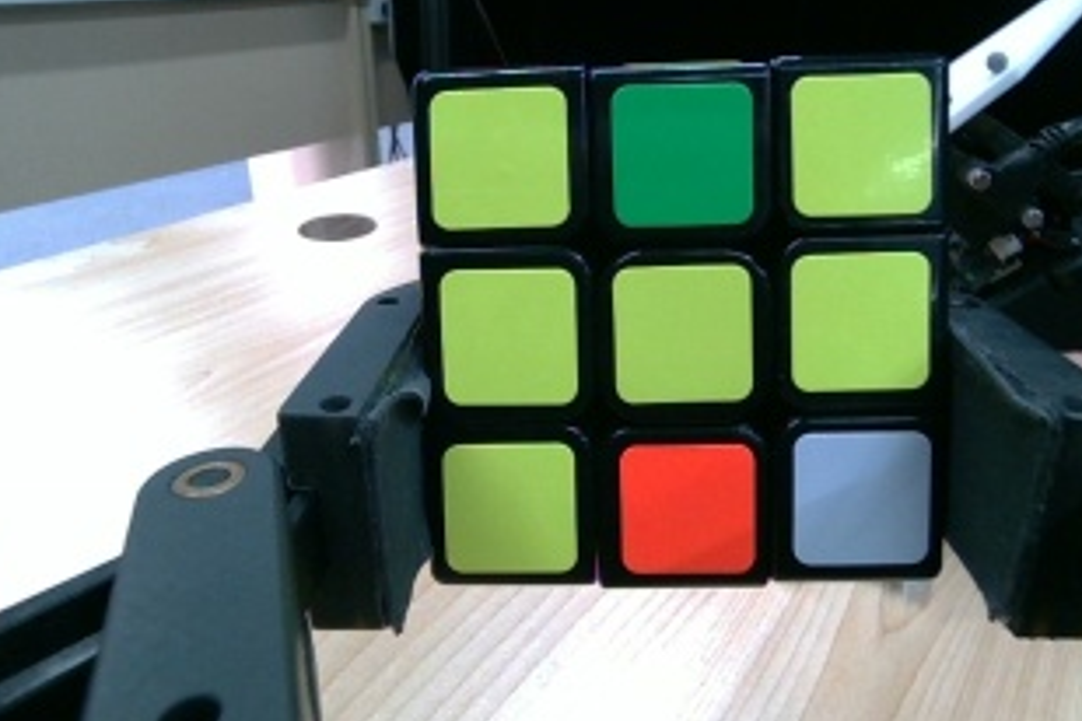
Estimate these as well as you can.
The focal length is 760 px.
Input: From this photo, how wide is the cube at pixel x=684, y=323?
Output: 5.9 cm
